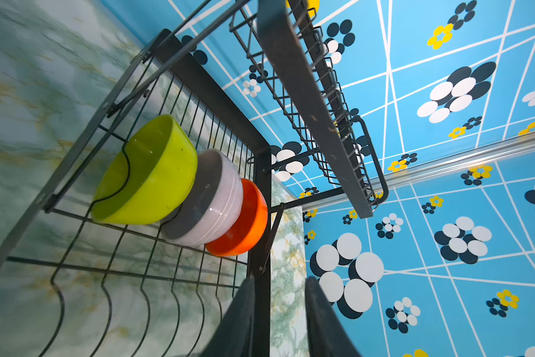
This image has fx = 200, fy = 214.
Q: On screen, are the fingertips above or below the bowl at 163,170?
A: below
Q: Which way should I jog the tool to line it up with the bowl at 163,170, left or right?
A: left
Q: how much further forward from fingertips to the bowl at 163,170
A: roughly 0.092 m
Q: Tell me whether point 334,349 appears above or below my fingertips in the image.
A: below
